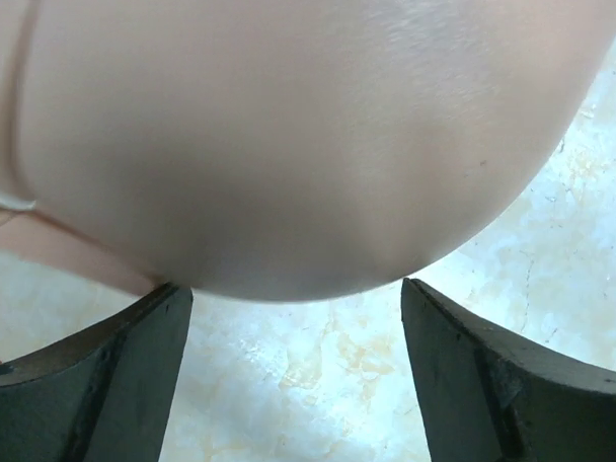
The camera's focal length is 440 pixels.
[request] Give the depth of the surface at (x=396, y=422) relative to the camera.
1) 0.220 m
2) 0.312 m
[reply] 2) 0.312 m
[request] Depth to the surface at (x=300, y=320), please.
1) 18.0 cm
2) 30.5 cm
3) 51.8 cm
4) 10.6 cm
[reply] 2) 30.5 cm
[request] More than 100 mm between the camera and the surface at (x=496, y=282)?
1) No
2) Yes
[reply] 2) Yes
